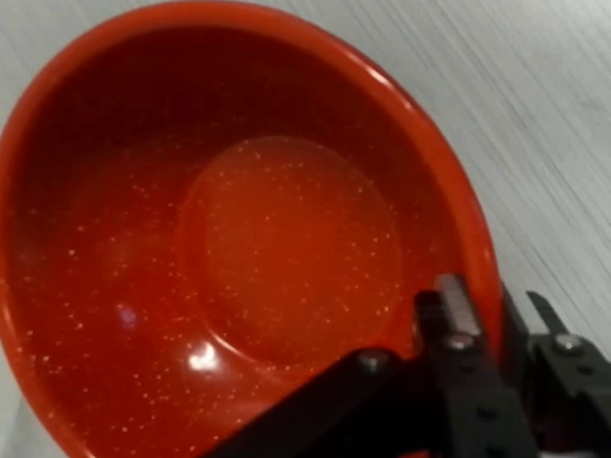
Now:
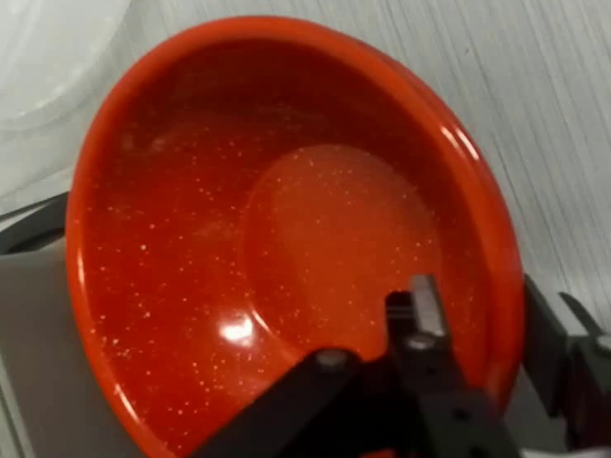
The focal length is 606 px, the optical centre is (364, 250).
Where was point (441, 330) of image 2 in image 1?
on the gripper
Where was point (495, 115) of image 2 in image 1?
out of view
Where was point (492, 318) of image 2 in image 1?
moved
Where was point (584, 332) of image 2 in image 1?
on the gripper
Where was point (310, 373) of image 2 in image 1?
on the gripper
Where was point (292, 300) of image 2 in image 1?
moved
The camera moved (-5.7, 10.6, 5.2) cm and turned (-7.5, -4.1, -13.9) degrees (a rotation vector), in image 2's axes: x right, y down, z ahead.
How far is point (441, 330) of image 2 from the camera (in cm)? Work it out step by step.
Same point in image 1: it moves with the camera, so can't triangulate
Estimated depth ~ 13.6 cm
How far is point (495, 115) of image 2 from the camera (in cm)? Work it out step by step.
Same point in image 1: out of view, so can't triangulate
Estimated depth ~ 20.6 cm
